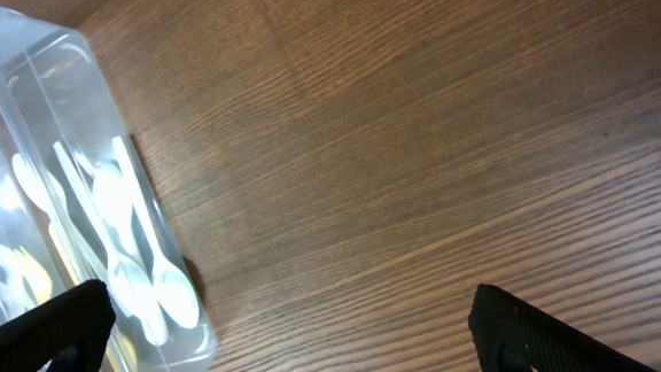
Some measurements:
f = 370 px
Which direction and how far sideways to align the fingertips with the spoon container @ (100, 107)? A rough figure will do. Left by 157 mm.
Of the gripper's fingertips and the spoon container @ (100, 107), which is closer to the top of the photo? The spoon container @ (100, 107).
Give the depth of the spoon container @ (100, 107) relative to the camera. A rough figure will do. 302 mm.
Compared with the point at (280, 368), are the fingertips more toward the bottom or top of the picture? Top.
